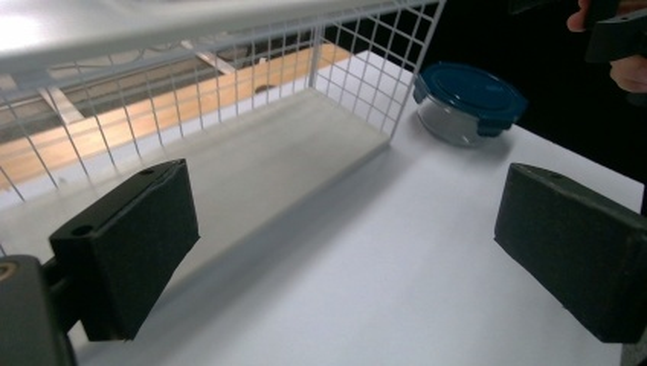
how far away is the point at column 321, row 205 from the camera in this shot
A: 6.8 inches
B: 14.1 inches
B
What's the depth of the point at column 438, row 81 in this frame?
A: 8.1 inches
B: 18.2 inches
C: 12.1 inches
B
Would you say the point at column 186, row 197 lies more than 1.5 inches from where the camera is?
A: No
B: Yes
B
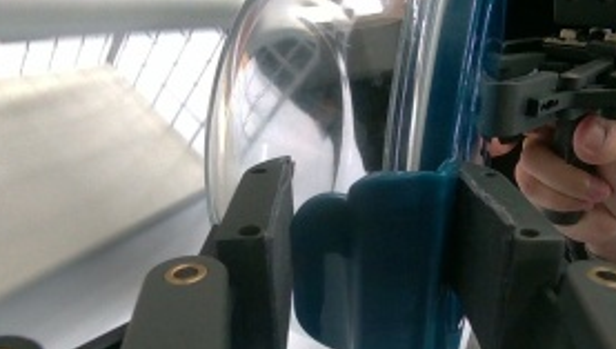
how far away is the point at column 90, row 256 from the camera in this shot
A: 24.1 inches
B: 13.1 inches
B
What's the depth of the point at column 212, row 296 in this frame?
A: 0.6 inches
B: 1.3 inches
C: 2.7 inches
C
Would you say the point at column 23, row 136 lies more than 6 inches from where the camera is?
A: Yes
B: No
A
